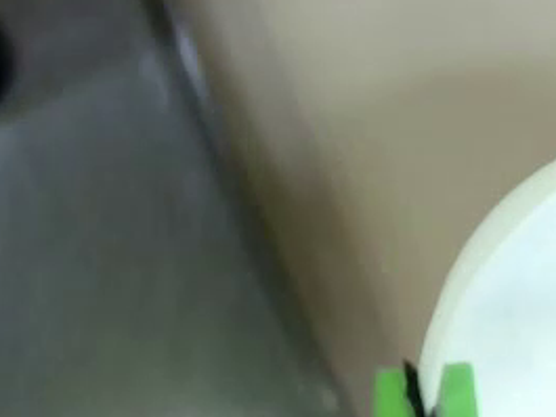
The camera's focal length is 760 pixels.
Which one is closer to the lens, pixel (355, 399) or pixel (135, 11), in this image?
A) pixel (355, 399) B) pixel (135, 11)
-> B) pixel (135, 11)
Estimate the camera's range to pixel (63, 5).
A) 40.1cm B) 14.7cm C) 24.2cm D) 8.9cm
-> C) 24.2cm
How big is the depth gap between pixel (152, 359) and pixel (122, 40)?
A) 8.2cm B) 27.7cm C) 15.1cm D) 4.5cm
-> D) 4.5cm
